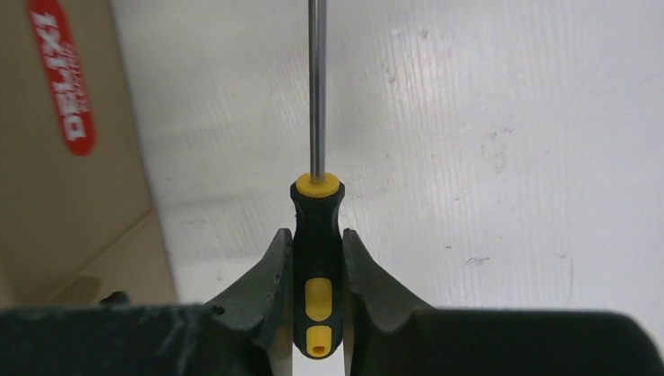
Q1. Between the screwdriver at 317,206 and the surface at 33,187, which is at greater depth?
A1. surface at 33,187

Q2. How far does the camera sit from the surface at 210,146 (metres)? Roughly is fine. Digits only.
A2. 0.27

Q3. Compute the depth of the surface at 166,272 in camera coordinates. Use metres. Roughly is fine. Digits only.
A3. 0.29

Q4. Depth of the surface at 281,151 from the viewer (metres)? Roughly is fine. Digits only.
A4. 0.26

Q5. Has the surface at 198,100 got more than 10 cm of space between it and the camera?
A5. yes

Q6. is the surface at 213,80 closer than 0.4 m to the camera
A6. yes

